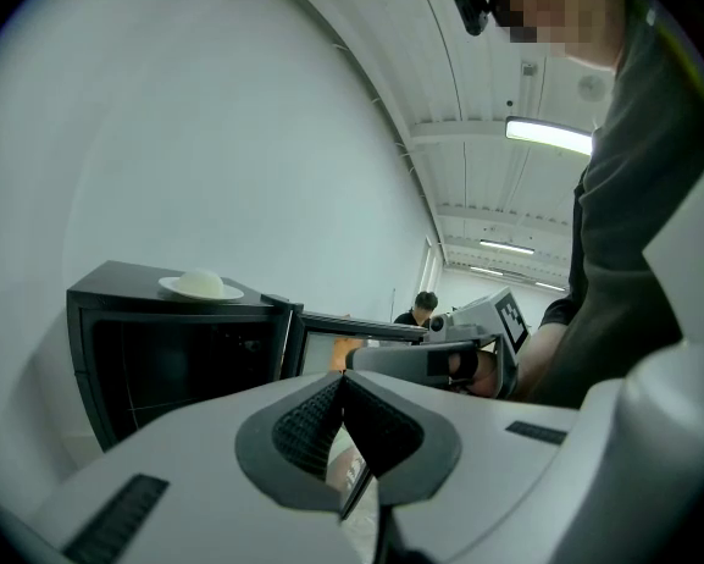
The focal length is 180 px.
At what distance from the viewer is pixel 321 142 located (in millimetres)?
977

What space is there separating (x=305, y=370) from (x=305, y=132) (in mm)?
1175

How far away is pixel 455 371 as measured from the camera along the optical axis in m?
0.131

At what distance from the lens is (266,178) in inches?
30.55

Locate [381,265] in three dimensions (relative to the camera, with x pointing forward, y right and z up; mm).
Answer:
(1955, 312, 175)

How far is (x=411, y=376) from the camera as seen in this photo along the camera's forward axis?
123 millimetres

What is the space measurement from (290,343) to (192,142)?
0.827 metres

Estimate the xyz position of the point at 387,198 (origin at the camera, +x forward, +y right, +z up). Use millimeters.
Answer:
(1788, 370, 854)

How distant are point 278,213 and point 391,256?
1481 millimetres

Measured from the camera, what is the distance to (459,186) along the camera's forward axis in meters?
2.385

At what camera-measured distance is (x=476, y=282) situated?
15.141 feet

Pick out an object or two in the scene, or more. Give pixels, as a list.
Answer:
- plate (232,293)

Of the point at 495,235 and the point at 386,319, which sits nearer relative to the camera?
the point at 386,319

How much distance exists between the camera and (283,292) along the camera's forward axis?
1.028 meters

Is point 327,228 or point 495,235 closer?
point 327,228

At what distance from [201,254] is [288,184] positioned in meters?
0.563

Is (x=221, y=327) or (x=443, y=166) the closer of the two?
(x=221, y=327)

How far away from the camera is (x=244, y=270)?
31.62 inches
